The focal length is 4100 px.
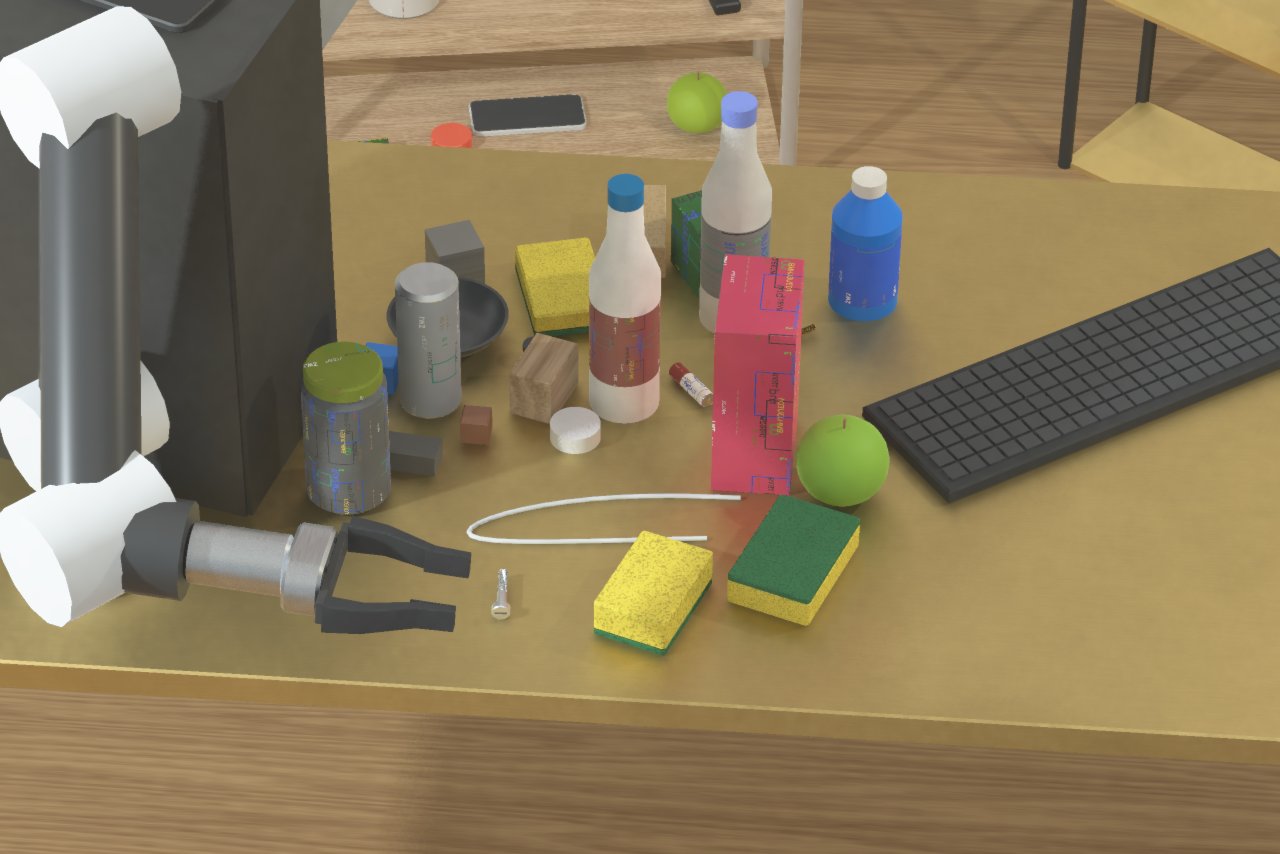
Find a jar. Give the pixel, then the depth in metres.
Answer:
[345,428], 3.323 metres

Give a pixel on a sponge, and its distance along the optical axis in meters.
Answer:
(556, 285), 3.585 meters

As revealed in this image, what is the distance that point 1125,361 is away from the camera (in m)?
3.52

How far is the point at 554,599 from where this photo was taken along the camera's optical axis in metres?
3.31

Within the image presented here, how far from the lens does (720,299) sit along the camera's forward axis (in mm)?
3338

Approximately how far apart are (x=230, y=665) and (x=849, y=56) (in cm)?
214.6

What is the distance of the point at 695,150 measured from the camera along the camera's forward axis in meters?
5.03

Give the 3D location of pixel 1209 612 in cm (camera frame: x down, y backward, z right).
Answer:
(15.0, -331.0, 46.0)

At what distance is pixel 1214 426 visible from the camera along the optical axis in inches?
137.25

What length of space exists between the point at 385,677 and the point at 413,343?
326mm

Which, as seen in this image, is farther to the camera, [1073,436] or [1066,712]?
[1073,436]

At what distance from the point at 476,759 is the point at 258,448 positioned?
0.95 metres

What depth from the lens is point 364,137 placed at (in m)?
5.05

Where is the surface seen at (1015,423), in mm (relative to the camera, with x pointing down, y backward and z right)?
(-3, -3461, 317)

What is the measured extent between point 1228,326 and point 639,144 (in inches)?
62.35

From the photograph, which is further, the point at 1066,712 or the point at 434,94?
the point at 434,94

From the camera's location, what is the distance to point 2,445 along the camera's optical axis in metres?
3.43

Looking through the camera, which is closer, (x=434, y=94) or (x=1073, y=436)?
(x=1073, y=436)

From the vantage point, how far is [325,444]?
333.8 centimetres
